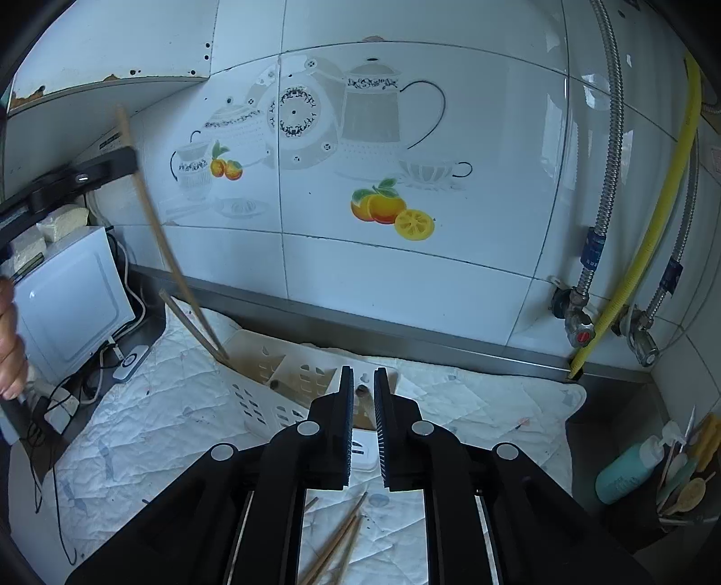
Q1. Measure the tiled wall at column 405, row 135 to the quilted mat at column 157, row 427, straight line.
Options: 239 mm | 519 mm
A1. 519 mm

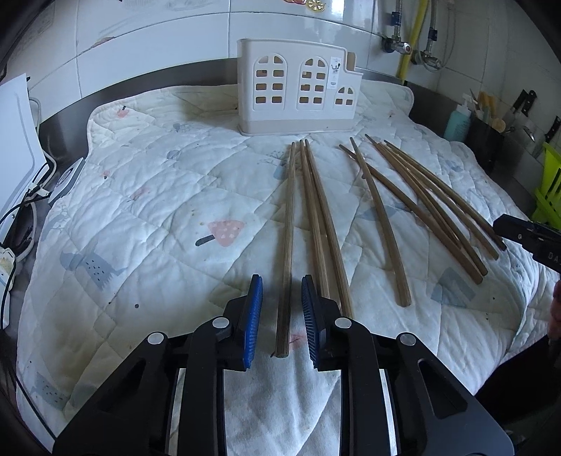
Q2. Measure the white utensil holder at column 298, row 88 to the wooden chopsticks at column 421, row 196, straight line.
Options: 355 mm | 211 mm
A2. 211 mm

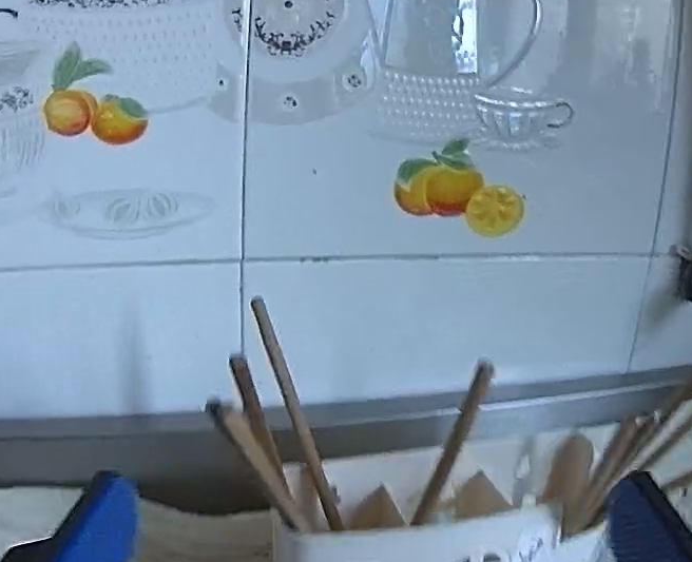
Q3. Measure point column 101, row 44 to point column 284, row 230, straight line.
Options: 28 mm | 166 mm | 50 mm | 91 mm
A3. 166 mm

